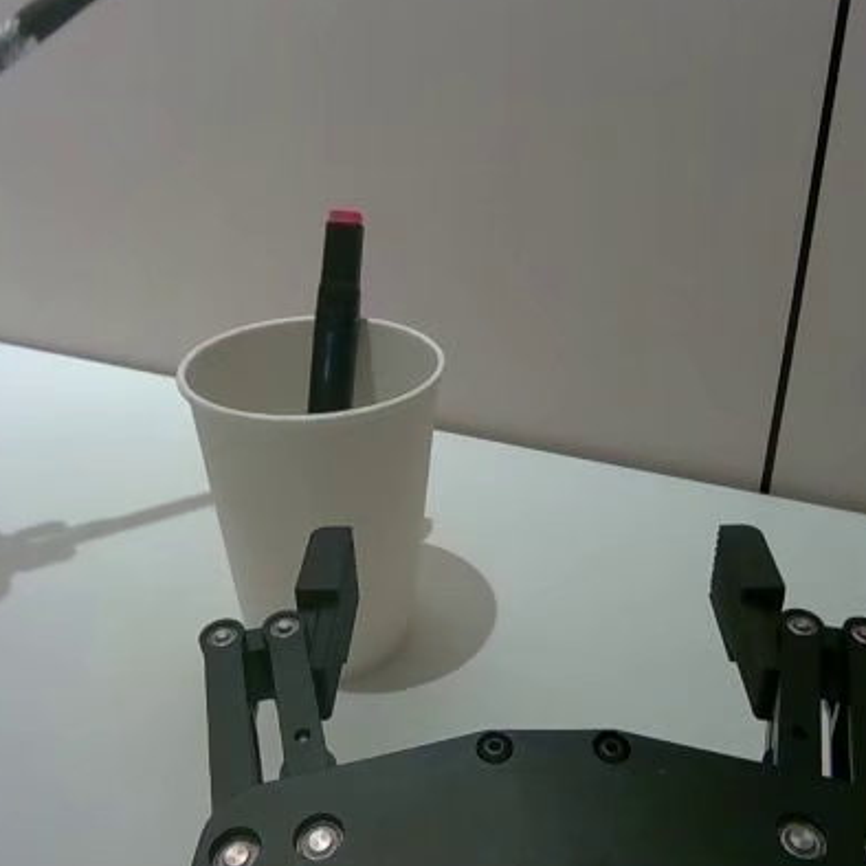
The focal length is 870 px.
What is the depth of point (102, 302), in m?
0.557
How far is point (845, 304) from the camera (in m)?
0.388
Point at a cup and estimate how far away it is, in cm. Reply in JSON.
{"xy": [293, 471], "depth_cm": 25.7}
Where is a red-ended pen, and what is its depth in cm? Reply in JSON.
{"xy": [337, 295], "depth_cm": 31.3}
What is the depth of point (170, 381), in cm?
55.0
